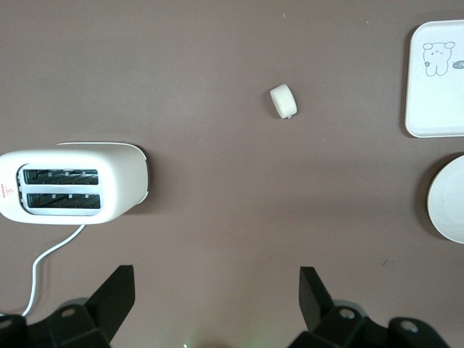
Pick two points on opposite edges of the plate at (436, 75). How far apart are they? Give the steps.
Actual size ≈ 22.1 cm
Edge pixels: (434, 22), (434, 136)
Apparent size = 136 - 22 = 114 px
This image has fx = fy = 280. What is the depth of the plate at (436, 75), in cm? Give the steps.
Depth = focal length * actual size / apparent size = 280 * 22.1 / 114 = 54.3 cm
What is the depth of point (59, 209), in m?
0.48
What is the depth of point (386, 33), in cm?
55.2
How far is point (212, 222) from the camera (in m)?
0.64
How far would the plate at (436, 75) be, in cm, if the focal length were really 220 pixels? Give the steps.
Depth = focal length * actual size / apparent size = 220 * 22.1 / 114 = 42.6 cm
